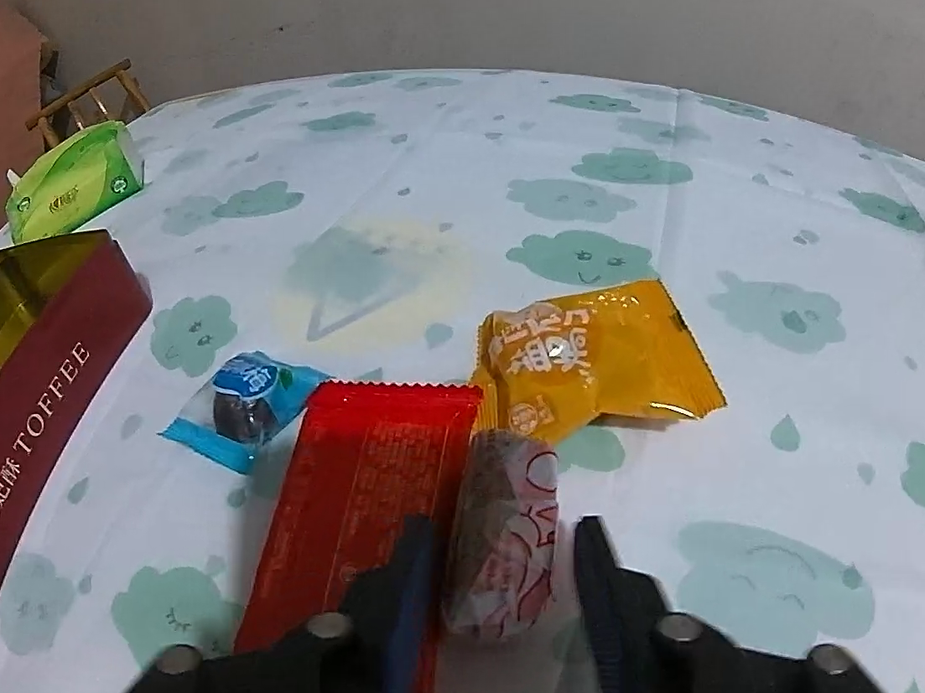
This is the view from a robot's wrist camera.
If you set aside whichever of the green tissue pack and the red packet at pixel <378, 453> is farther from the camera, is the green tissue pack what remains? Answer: no
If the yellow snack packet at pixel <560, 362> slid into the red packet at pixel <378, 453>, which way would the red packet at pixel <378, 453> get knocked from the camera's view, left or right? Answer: left
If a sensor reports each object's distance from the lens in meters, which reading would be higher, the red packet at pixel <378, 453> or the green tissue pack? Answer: the green tissue pack
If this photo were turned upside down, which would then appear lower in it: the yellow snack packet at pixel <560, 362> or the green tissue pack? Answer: the green tissue pack
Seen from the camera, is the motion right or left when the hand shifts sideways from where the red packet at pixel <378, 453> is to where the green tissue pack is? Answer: left
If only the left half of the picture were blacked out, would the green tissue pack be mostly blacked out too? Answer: yes
